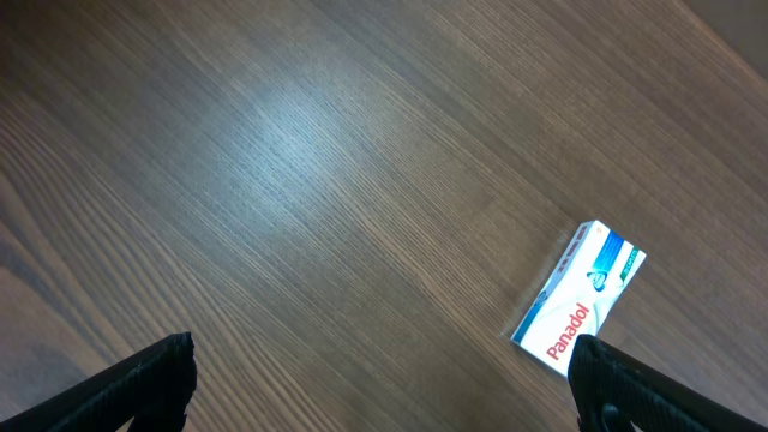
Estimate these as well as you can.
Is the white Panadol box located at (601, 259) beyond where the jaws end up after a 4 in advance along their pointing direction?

Yes.

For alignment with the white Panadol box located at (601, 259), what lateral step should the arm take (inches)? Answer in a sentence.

Lining my fingers up with the white Panadol box located at (601, 259) takes a sideways move of 6.9 in to the right.

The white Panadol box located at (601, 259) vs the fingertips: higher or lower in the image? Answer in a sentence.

The white Panadol box located at (601, 259) is higher in the image.

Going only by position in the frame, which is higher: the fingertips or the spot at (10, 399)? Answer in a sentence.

In the frame, the fingertips appear higher than the spot at (10, 399).

